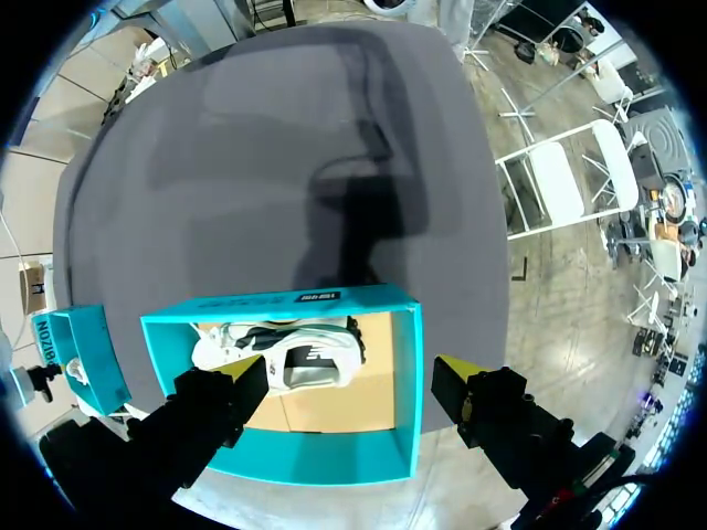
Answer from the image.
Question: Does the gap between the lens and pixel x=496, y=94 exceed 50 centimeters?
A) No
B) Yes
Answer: B)

